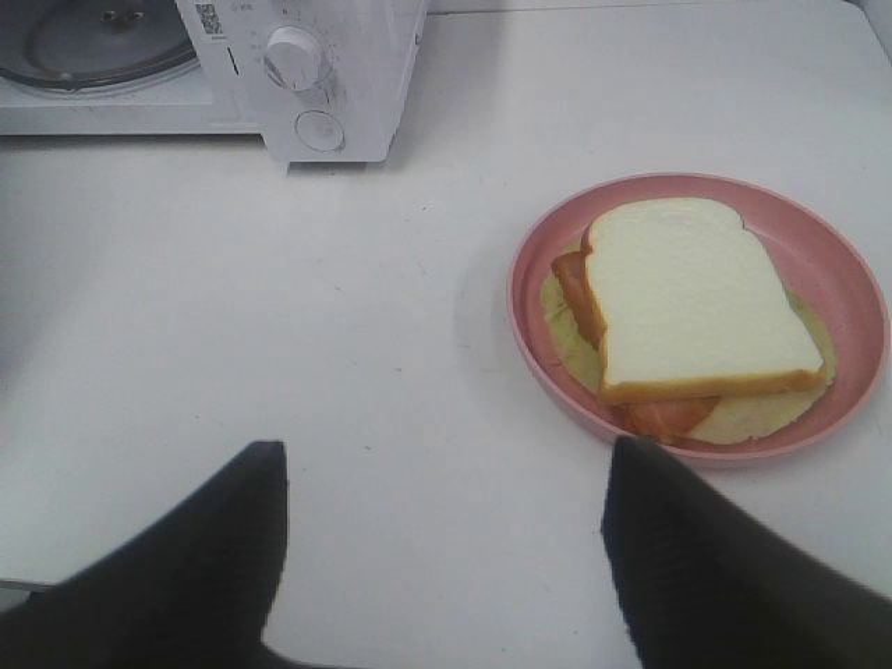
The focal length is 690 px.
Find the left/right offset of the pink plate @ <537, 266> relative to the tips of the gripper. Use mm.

right by 64 mm

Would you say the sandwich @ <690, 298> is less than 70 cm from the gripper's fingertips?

yes

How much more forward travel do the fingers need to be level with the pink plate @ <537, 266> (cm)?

32.2 cm

